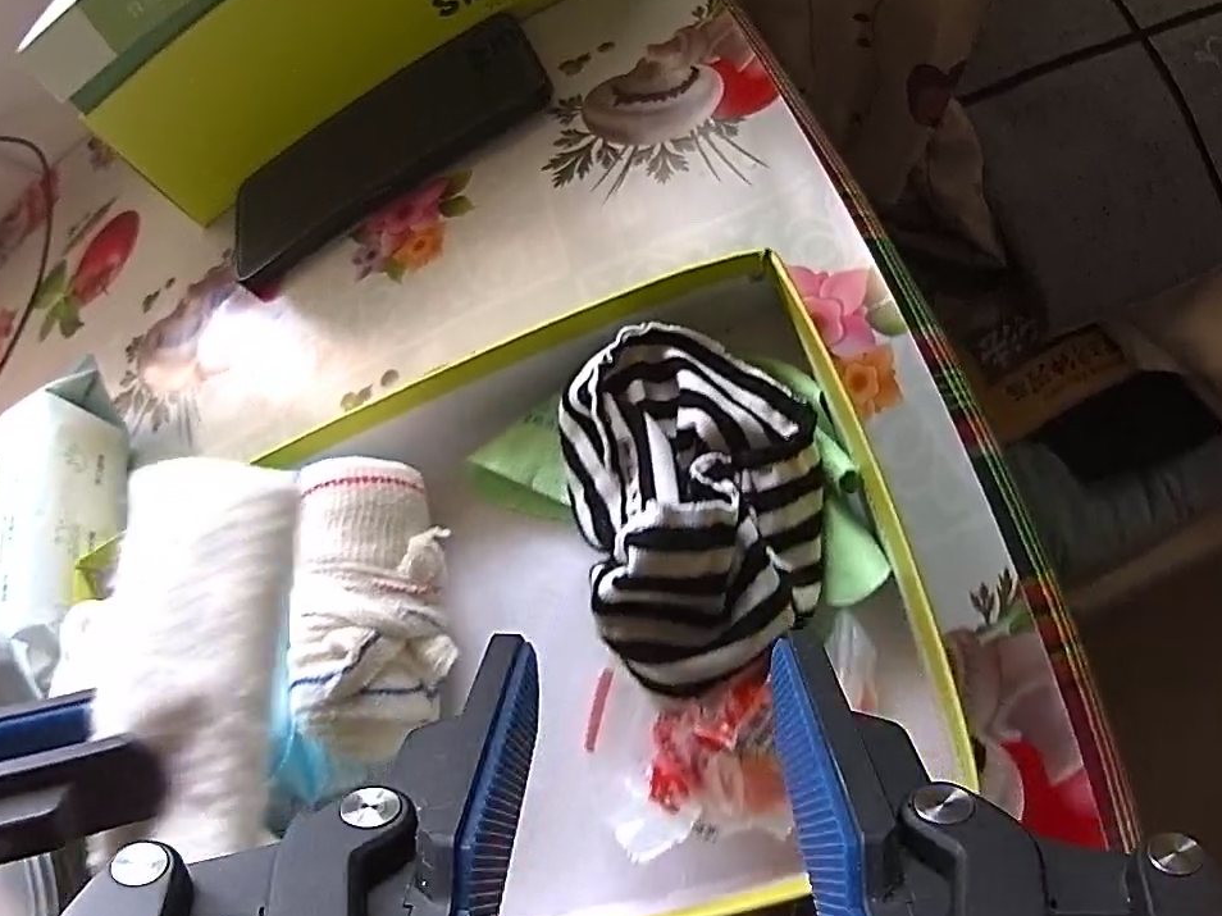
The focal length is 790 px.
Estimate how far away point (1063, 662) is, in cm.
17.0
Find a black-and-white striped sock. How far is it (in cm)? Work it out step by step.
Position in the image: (688, 451)
Edge pixels: (577, 522), (822, 482)
Apparent size = √((822 − 577)² + (522 − 482)²) = 248 px
Physical size ≈ 6.1 cm
Depth = focal length × physical size / apparent size = 790 × 6.1 / 248 = 19.4 cm
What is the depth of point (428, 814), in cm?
7.9
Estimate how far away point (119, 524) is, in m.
0.29
